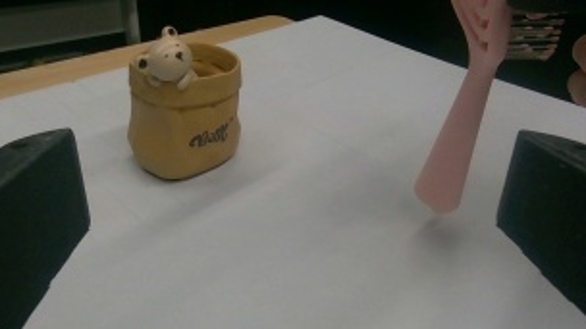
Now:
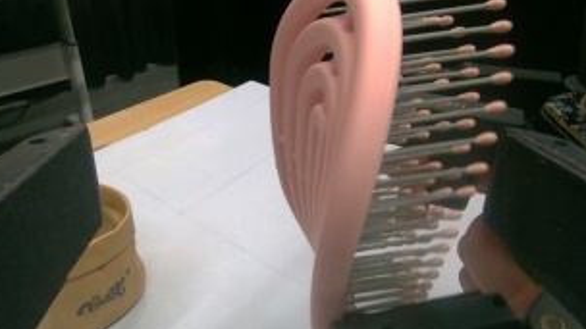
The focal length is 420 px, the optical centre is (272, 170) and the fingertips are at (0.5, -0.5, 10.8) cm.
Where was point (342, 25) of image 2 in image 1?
out of view
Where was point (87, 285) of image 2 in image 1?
[200, 118]
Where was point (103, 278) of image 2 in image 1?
[213, 115]
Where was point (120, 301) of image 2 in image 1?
[221, 146]
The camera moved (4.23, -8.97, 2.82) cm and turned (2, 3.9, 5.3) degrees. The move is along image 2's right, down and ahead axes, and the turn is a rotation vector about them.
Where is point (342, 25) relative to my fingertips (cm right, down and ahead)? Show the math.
In image 1: out of view, so can't triangulate
Estimated depth: about 8.8 cm
Right of the camera = (x - centre x) * depth / focal length = (342 - 272) * 8.8 / 420 = 1.5 cm
Down from the camera = (y - centre y) * depth / focal length = (25 - 170) * 8.8 / 420 = -3.0 cm
From the fingertips = (right, down, depth) - fingertips = (1.5, -3.0, 8.8) - (0.5, -0.5, 10.8) = (1.0, -2.5, -2.0) cm
Between the fingers? no
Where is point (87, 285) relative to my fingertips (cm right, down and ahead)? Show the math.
In image 1: (200, 118)
Lens distortion: small
Without the rotation = (200, 118) rotated by (-2, -3.9, -5.3) degrees = (167, 140)
Parallax in y = 140 - 285 = -145 px
Pixels from centre = 140 - 170 = -30 px
Depth = (focal length * move down - pixels from centre * move ahead) / parallax = (420 * (-8.97) - (-30) * 2.82) / (-145) = (-3767.4 - (-84.6)) / (-145) = -3682.8 / (-145) = 25.4 cm
Right of the camera: about -11.3 cm
Down from the camera: about 7.1 cm
From the fingertips = (right, down, depth) - fingertips = (-11.3, 7.1, 25.4) - (0.5, -0.5, 10.8) = (-11.8, 7.6, 14.6) cm
Between the fingers? no
